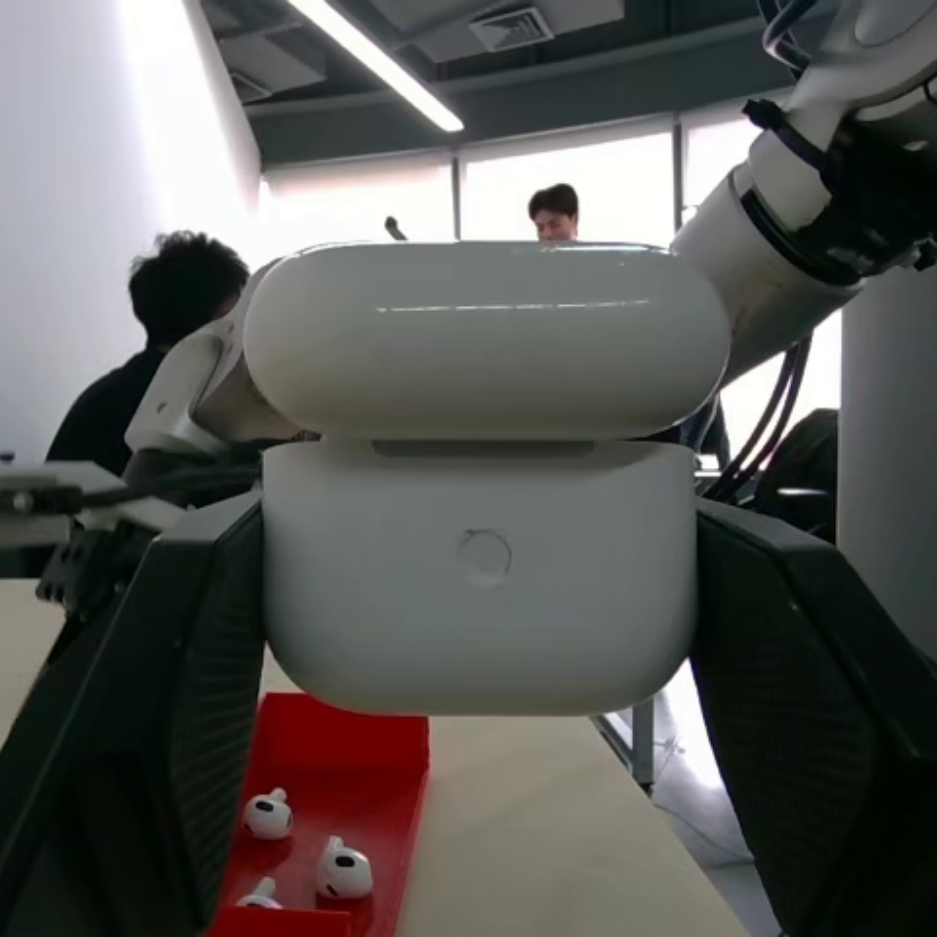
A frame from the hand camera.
the tiny white stemmed earbud at <346, 879> width across:
1.9 centimetres
the tiny white stemmed earbud at <346, 879> camera distance:
27.8 centimetres
